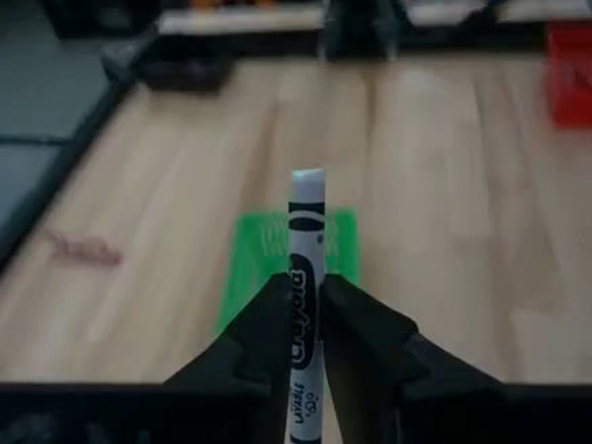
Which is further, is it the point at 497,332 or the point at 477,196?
the point at 477,196

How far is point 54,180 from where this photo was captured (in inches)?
21.91

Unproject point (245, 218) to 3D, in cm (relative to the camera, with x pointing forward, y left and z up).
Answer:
(41.3, 4.8, 0.3)

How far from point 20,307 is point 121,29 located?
2679mm

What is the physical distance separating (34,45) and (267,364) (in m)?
3.329

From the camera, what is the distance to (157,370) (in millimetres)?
382

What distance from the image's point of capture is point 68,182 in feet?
1.863

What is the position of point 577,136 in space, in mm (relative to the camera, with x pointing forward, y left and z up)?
(530, -331, 101)

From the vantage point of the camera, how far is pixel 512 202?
0.472m

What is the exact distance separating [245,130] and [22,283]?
1.087ft

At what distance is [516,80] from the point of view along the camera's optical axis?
0.612m

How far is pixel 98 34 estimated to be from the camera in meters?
2.699

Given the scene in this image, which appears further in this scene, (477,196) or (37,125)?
(37,125)

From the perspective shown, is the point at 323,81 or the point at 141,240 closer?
the point at 141,240

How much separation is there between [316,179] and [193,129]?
0.550 metres

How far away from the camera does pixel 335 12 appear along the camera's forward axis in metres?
0.689

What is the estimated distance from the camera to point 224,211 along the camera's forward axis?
0.503 m

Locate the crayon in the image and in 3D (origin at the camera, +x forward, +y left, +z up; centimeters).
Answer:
(304,329), at (10.3, -0.2, -2.5)
